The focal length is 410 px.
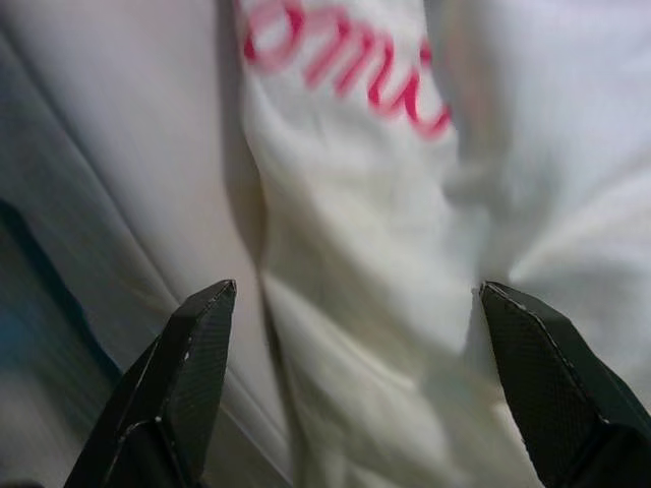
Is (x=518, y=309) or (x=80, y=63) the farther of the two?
(x=80, y=63)

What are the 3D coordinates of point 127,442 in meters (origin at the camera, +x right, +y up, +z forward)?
(-0.031, -0.032, 0.065)

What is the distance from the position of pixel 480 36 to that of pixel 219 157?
0.087m

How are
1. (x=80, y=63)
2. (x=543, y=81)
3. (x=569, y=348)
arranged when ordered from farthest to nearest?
1. (x=80, y=63)
2. (x=543, y=81)
3. (x=569, y=348)

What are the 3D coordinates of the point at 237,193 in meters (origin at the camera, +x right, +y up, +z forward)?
(-0.030, 0.016, 0.140)

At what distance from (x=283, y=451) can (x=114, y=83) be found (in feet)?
0.449

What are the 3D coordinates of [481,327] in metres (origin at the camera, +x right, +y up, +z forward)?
(0.041, -0.023, 0.107)

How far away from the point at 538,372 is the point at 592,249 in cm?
4.1

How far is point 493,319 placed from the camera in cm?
10.4

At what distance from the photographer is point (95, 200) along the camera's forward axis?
15.0cm

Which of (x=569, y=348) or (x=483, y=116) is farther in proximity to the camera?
(x=483, y=116)

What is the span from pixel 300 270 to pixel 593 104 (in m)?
0.088

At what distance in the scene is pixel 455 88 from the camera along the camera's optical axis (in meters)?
0.115

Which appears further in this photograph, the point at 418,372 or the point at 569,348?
the point at 418,372

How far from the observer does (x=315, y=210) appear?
0.114 m

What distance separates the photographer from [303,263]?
0.398 ft

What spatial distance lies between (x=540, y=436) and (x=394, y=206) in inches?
2.51

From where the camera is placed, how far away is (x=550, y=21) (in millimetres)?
103

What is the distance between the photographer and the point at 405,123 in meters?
0.114

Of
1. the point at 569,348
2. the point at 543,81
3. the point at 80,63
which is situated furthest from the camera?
the point at 80,63

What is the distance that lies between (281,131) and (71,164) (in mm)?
87

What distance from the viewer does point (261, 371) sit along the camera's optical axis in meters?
0.140

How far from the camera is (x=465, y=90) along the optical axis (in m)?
0.113
